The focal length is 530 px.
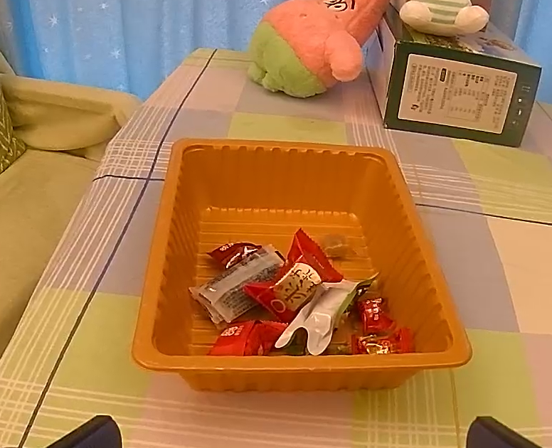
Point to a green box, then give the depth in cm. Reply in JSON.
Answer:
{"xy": [459, 95], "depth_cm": 66.8}

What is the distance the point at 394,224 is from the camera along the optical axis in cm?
45.7

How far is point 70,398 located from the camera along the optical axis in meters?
0.346

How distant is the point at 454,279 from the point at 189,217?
25.1cm

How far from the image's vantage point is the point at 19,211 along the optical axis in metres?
1.067

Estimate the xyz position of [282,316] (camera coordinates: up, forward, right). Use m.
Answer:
(-0.070, 0.399, 0.004)

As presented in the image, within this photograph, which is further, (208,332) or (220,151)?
(220,151)

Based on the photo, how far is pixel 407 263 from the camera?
16.39 inches

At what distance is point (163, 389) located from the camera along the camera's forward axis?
0.359m

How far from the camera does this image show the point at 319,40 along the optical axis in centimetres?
70.2

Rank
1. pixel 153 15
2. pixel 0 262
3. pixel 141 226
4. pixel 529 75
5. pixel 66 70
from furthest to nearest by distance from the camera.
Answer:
pixel 66 70 → pixel 153 15 → pixel 0 262 → pixel 529 75 → pixel 141 226

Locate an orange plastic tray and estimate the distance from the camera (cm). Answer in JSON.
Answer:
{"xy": [302, 159], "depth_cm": 51.7}

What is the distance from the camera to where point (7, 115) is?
3.942ft

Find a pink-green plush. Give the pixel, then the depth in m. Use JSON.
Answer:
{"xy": [316, 42], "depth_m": 0.702}

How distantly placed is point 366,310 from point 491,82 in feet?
1.365

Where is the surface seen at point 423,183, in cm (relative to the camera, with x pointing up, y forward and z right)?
(5.0, 59.8, 16.9)

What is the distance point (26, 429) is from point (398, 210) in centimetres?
34.7

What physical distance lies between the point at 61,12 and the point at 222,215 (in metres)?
1.054

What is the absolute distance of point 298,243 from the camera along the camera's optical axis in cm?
40.5

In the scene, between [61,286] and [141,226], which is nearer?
[61,286]
